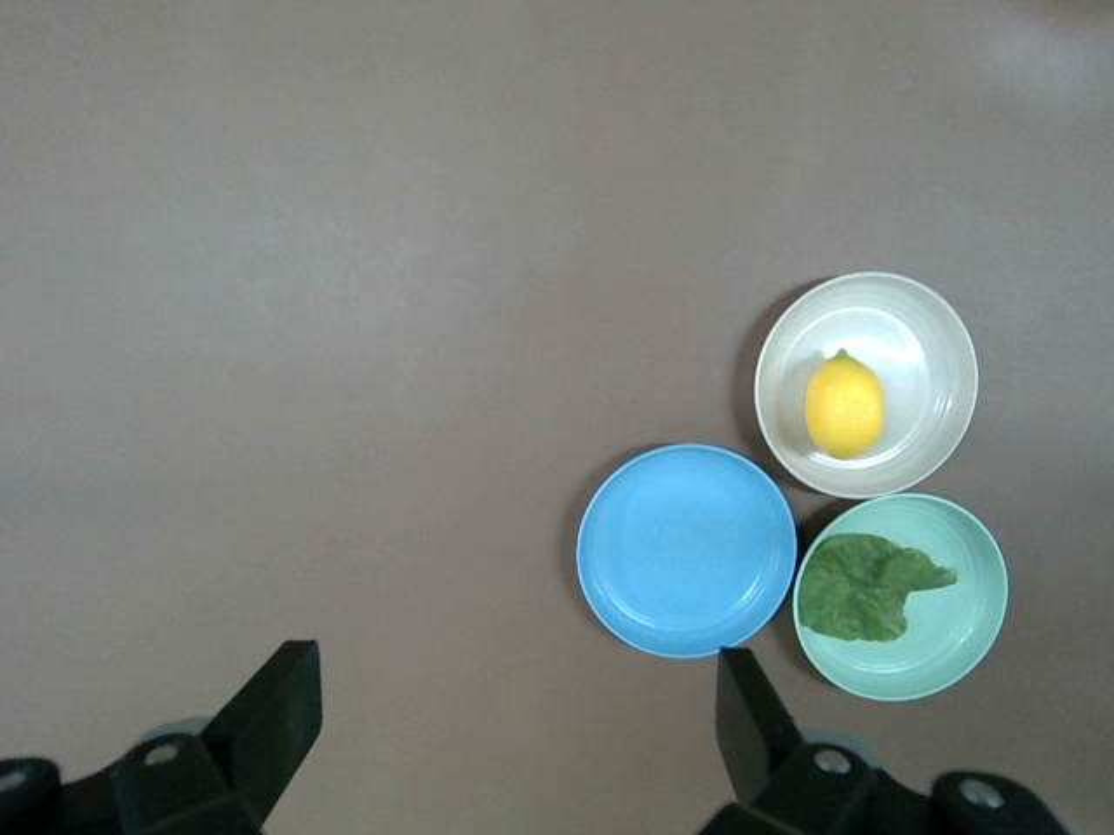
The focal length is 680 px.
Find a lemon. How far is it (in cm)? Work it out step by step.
Position in the image: (845, 399)
Opposite edges: (809, 380), (880, 436)
Span in pixels = sqrt((880 - 809)^2 + (436 - 380)^2) = 90 px
Real span ≈ 7.5 cm
Distance = focal length * real span / span in pixels = 680 * 7.5 / 90 = 56.7 cm
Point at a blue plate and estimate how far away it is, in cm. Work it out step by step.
Position in the image: (686, 547)
Opposite edges: (578, 550), (796, 550)
Span in pixels = 796 - 578 = 218 px
Real span ≈ 19.6 cm
Distance = focal length * real span / span in pixels = 680 * 19.6 / 218 = 61.1 cm
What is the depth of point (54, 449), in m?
0.604
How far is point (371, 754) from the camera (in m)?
0.645
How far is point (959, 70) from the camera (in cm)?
57.4
